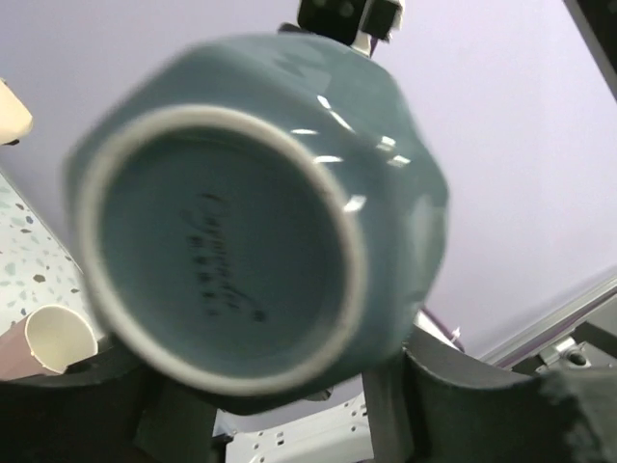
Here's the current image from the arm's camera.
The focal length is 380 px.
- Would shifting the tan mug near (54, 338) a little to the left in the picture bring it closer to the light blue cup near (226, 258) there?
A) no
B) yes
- A)
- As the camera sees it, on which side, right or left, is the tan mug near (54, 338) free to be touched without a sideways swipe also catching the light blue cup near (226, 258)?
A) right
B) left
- B)
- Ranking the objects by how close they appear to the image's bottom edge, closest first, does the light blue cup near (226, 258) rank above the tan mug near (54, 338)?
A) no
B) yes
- A)
